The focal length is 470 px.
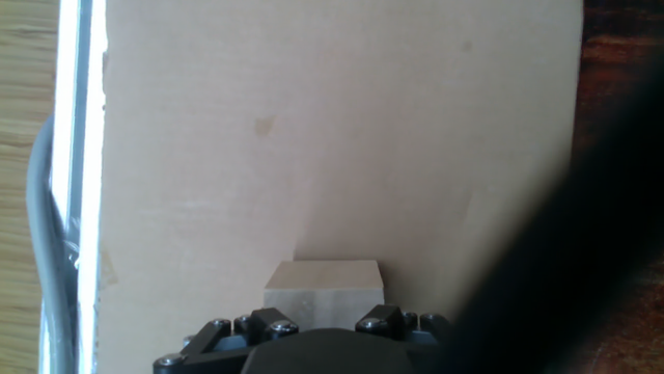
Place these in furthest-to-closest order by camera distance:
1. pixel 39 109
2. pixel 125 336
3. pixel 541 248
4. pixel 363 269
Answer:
pixel 39 109, pixel 125 336, pixel 541 248, pixel 363 269

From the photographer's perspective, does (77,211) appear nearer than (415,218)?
No

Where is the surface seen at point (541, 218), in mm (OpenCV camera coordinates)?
(125, 22, 285)

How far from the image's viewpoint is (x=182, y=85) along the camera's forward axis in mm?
297

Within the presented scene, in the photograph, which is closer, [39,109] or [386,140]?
[386,140]

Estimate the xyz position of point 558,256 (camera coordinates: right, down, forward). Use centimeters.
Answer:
(13.6, 4.5, 28.6)

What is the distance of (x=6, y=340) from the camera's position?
1288 mm

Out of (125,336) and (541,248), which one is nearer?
(541,248)

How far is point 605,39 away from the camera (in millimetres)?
283

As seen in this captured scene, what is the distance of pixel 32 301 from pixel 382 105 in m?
1.358

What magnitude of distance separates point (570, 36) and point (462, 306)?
0.567ft

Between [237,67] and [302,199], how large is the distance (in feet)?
0.304

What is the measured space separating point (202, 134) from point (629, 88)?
0.262 m

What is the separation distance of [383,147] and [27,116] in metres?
1.307

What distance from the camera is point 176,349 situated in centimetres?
30.4

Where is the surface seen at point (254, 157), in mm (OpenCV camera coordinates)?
(-51, -16, 295)

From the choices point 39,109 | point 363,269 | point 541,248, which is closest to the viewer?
point 363,269

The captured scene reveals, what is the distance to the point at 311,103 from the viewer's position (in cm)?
29.1

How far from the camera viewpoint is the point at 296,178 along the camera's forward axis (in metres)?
0.293

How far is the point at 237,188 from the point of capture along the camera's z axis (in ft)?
0.973

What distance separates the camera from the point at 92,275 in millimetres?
309

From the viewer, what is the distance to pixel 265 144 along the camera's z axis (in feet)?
0.965

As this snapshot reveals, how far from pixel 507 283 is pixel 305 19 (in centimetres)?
20.3
